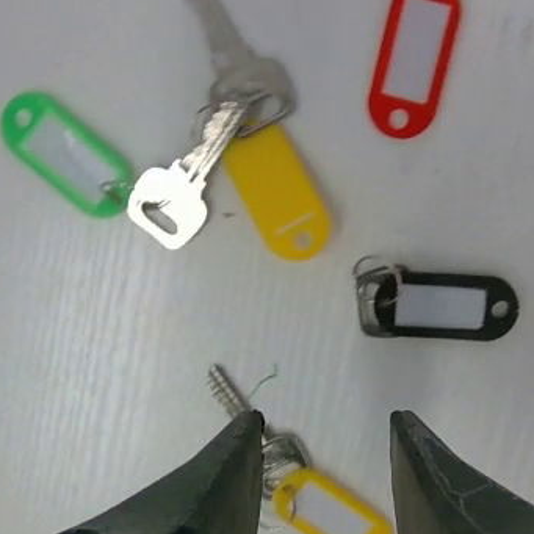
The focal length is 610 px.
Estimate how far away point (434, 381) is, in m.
0.21
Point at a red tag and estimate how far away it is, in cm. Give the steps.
Position in the image: (423, 18)
Edges: (380, 47), (448, 64)
Apparent size = sqrt((448 - 380)**2 + (64 - 47)**2) = 70 px
True size ~ 2.2 cm
Distance from the camera = focal length * true size / apparent size = 610 * 2.2 / 70 = 19.2 cm
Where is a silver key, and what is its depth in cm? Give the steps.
Position in the image: (166, 205)
Edges: (148, 232), (245, 102)
Apparent size = sqrt((245 - 148)**2 + (232 - 102)**2) = 162 px
True size ~ 5.3 cm
Distance from the camera = focal length * true size / apparent size = 610 * 5.3 / 162 = 20.0 cm
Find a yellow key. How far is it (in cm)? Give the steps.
Position in the image: (274, 185)
Edges: (249, 137), (312, 256)
Apparent size = sqrt((312 - 249)**2 + (256 - 137)**2) = 135 px
True size ~ 4.3 cm
Distance from the camera = focal length * true size / apparent size = 610 * 4.3 / 135 = 19.4 cm
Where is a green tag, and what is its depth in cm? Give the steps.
Position in the image: (47, 138)
Edges: (8, 104), (125, 203)
Apparent size = sqrt((125 - 8)**2 + (203 - 104)**2) = 153 px
True size ~ 4.8 cm
Distance from the camera = focal length * true size / apparent size = 610 * 4.8 / 153 = 19.1 cm
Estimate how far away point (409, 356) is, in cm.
21.2
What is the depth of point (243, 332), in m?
0.21
